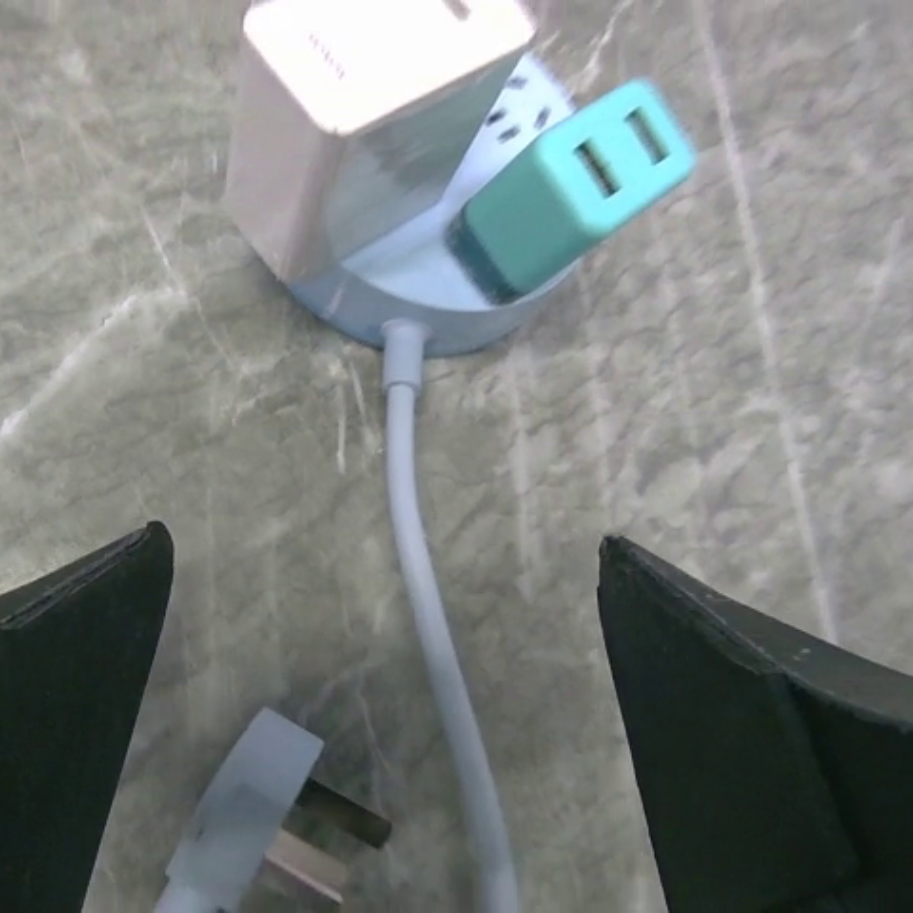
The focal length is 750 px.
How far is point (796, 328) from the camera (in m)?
0.272
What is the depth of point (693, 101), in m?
0.287
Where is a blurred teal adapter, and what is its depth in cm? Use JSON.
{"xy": [577, 181], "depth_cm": 15.4}
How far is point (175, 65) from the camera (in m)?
0.217
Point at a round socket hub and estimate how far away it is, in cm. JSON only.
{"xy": [434, 328], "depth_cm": 20.0}
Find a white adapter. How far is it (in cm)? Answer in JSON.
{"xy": [377, 115], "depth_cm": 13.1}
